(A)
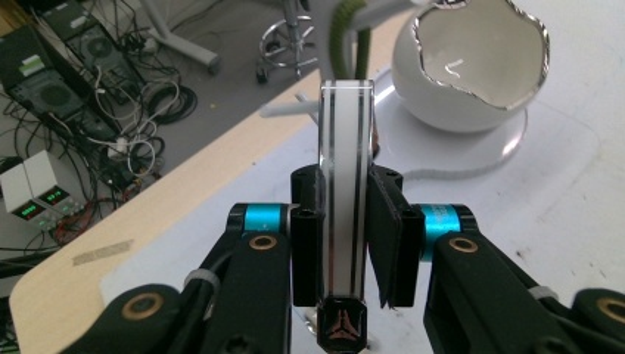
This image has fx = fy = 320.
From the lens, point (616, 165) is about 30 cm away.
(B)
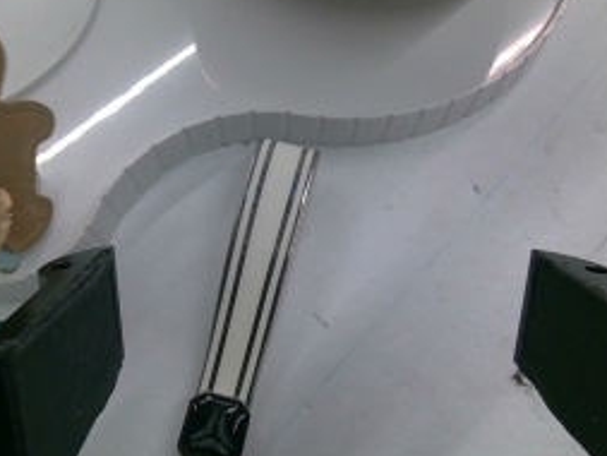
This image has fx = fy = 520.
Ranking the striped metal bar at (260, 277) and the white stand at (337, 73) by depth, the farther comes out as the white stand.
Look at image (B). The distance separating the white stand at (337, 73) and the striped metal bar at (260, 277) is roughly 7 cm.
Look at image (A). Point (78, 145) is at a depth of 125 cm.
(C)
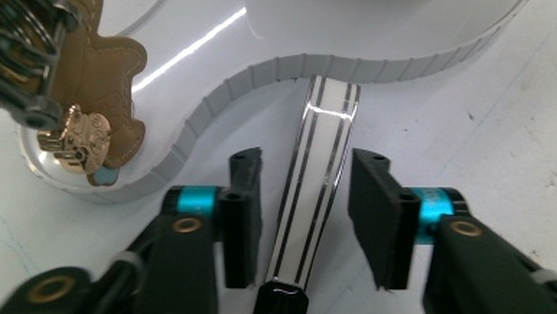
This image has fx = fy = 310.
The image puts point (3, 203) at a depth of 11 cm.
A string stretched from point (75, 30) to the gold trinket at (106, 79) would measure 2 cm.
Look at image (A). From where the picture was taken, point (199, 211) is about 34 cm away.
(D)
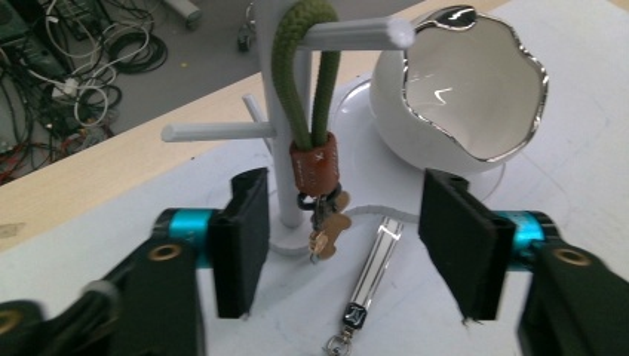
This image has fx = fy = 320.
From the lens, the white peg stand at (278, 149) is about 16 cm away.
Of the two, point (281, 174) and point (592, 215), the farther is point (592, 215).
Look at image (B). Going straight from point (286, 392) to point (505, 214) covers 9 cm.
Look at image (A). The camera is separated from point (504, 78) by 32 cm.
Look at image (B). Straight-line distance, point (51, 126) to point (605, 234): 16 cm.
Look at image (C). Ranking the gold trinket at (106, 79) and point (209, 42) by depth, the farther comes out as point (209, 42).
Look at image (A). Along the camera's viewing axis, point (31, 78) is 107 cm out.
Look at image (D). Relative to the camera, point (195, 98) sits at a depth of 119 cm.
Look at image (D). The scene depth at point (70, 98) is 113 cm.
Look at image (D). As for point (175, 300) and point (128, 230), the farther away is point (128, 230).
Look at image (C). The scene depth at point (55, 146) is 7 cm.
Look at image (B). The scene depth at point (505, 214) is 16 cm.
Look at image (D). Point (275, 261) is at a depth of 26 cm.
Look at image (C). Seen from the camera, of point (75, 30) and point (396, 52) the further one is point (396, 52).
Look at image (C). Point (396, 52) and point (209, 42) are 7 cm apart.
